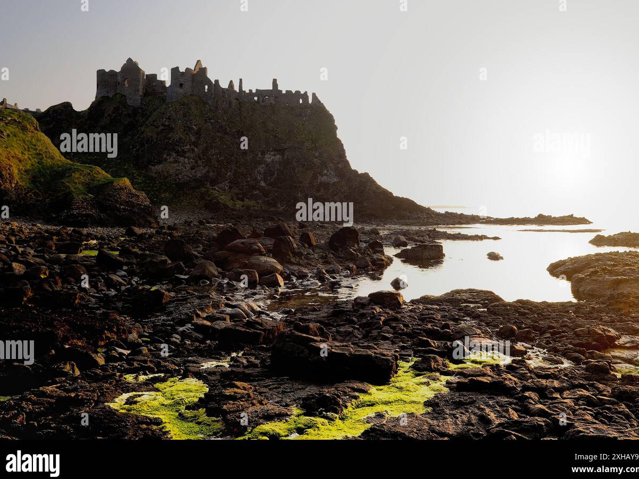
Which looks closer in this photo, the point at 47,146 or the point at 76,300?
the point at 76,300

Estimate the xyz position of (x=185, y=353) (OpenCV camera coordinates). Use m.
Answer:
(-5.09, 4.32, 16.52)

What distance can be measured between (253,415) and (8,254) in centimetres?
2543

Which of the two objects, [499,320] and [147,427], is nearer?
[147,427]

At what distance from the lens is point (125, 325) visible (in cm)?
1796

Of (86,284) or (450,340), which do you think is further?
(86,284)

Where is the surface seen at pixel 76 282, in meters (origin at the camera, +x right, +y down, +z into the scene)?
(-13.96, 2.49, 25.07)

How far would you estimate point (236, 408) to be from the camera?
448 inches

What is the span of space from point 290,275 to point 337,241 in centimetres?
1636

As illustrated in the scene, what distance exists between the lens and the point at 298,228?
71851 millimetres

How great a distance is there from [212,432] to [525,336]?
1476cm

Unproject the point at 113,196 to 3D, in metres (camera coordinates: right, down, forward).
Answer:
(-27.23, -5.73, 57.74)

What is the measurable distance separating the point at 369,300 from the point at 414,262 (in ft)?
87.8

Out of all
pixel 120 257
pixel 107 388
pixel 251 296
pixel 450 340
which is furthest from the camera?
pixel 120 257

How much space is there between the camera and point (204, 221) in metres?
77.4

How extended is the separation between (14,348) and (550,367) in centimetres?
1850

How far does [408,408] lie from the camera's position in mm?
12096

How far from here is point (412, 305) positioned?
86.5 ft

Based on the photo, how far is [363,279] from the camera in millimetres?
37850

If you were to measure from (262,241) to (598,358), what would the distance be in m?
34.1

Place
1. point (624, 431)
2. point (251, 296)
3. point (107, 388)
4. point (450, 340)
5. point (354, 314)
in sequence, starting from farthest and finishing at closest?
point (251, 296) → point (354, 314) → point (450, 340) → point (107, 388) → point (624, 431)

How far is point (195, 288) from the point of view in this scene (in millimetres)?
29319

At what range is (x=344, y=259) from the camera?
1845 inches
